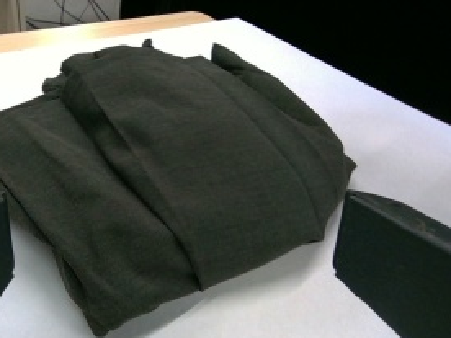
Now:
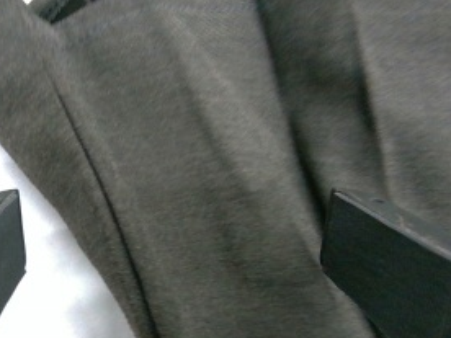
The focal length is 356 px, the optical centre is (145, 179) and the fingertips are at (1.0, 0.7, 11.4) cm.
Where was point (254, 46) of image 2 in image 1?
[68, 120]
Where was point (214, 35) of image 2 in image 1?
[47, 121]
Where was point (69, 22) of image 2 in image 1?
out of view
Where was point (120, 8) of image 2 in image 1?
[2, 125]
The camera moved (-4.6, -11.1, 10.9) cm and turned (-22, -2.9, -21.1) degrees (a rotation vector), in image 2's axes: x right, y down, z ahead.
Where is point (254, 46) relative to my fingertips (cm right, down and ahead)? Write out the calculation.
Match in image 1: (68, 120)
Lens distortion: small
Corrected for the turn = (68, 120) rotated by (22, 2.9, 21.1) degrees = (133, -60)
Disparity in x = 133 - 254 = -121 px
Pixels from centre = 133 - 145 = -12 px
Depth = (focal length * move right - pixels from centre * move ahead) / disparity = (356 * (-4.6) - (-12) * 10.9) / (-121) = (-1637.6 - (-130.8)) / (-121) = -1506.8 / (-121) = 12.5 cm
Right of the camera = (x - centre x) * depth / focal length = (254 - 145) * 12.5 / 356 = 3.8 cm
Down from the camera = (y - centre y) * depth / focal length = (46 - 179) * 12.5 / 356 = -4.7 cm
Offset = (right, down, depth) - fingertips = (3.8, -4.7, 12.5) - (1.0, 0.7, 11.4) = (2.8, -5.4, 1.1) cm
Between the fingers? no
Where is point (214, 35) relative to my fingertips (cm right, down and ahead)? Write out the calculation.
Match in image 1: (47, 121)
Lens distortion: small
Corrected for the turn = (47, 121) rotated by (22, 2.9, 21.1) degrees = (110, -68)
Disparity in x = 110 - 214 = -104 px
Pixels from centre = 110 - 145 = -35 px
Depth = (focal length * move right - pixels from centre * move ahead) / disparity = (356 * (-4.6) - (-35) * 10.9) / (-104) = (-1637.6 - (-381.5)) / (-104) = -1256.1 / (-104) = 12.1 cm
Right of the camera = (x - centre x) * depth / focal length = (214 - 145) * 12.1 / 356 = 2.3 cm
Down from the camera = (y - centre y) * depth / focal length = (35 - 179) * 12.1 / 356 = -4.9 cm
Offset = (right, down, depth) - fingertips = (2.3, -4.9, 12.1) - (1.0, 0.7, 11.4) = (1.3, -5.6, 0.7) cm
Between the fingers? no
